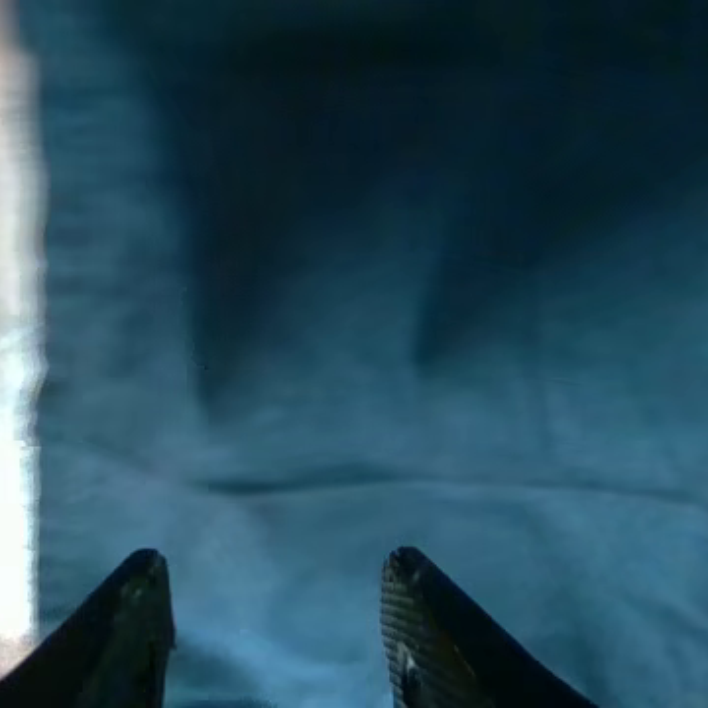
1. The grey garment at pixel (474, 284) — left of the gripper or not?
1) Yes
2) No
2
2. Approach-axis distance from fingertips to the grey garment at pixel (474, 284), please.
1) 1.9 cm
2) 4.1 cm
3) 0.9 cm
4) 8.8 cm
2
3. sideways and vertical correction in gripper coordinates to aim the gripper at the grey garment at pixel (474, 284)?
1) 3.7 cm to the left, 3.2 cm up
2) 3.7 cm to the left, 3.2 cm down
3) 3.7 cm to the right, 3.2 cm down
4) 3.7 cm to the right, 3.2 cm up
4
